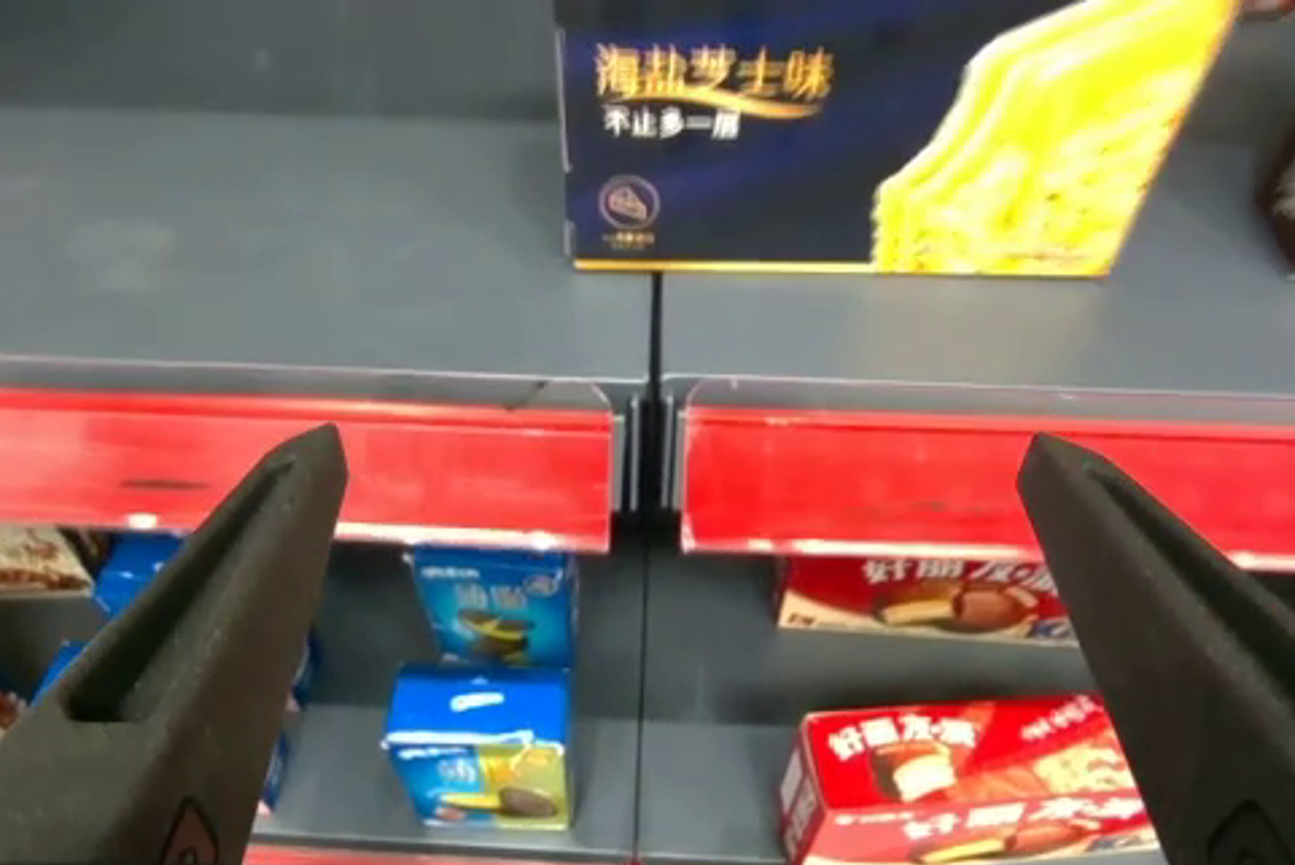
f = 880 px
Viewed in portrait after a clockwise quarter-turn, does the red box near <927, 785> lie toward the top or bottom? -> bottom
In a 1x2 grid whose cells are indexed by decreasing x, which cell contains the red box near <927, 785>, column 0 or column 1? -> column 0
